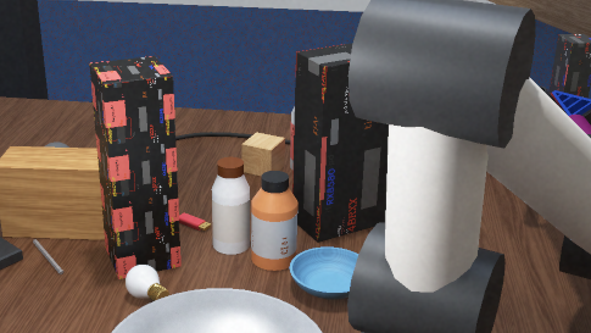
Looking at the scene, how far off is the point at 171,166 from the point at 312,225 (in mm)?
202

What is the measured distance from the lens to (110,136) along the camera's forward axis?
2.546 feet

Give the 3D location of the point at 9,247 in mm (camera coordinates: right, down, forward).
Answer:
(-326, 92, 875)

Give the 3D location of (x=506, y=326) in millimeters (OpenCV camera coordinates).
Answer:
(211, 160, 799)

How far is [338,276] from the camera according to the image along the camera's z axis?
2.830ft

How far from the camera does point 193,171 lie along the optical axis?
1.096 m

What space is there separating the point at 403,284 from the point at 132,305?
319 mm

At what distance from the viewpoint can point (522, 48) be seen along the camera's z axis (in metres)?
0.525

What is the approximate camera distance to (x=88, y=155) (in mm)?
915

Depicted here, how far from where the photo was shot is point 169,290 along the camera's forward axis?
834mm

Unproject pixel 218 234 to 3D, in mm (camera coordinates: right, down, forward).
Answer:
(-89, 79, 897)

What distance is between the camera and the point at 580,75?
3.506 ft

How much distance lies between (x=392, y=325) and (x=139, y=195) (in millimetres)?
318

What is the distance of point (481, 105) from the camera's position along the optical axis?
19.81 inches

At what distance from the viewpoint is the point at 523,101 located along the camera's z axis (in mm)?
557
